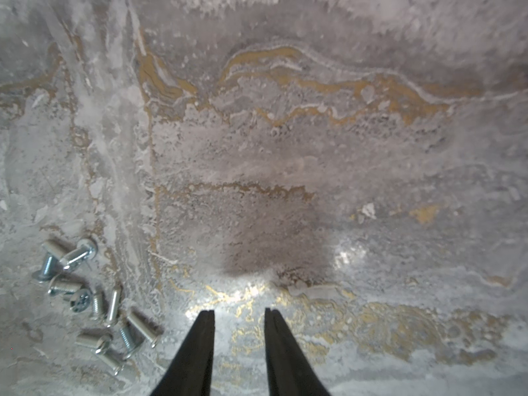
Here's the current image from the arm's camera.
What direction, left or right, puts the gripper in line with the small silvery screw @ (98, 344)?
Left, no doubt.

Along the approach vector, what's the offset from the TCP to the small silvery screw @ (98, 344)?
2.4 cm or so.

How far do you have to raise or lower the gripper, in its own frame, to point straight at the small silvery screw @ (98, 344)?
You'd move 5.5 cm down.

